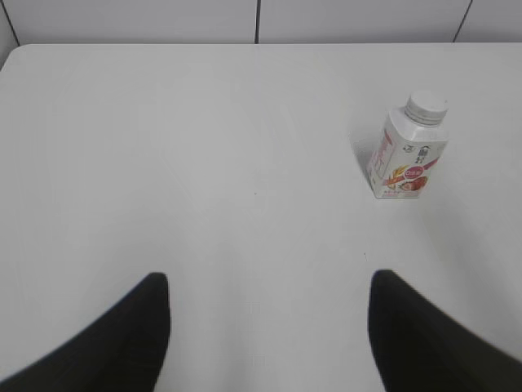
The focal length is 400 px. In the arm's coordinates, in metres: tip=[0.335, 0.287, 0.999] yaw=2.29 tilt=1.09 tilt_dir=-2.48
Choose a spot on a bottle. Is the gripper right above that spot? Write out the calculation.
Bottle: at (407, 156)
Spot straight below the gripper: below the picture
Error right in the picture ~ 0.146 m
Error up in the picture ~ 0.217 m
Picture right, in the arm's axes = (cos(yaw), sin(yaw)) = (cos(2.29), sin(2.29)) = (-0.659, 0.752)
Picture up, in the arm's axes = (-sin(yaw), cos(yaw)) = (-0.752, -0.659)
Move = error right * picture right + error up * picture up = 0.146 * (-0.659, 0.752) + 0.217 * (-0.752, -0.659) = (-0.259, -0.033) m
Goal = tip + move = (0.335, 0.287) + (-0.259, -0.033) = (0.076, 0.254) m
Length of the move = sqrt((-0.259)**2 + (-0.033)**2) = 0.261 m
Lined up (within 0.02 m)? 0.261 >= 0.02, so no
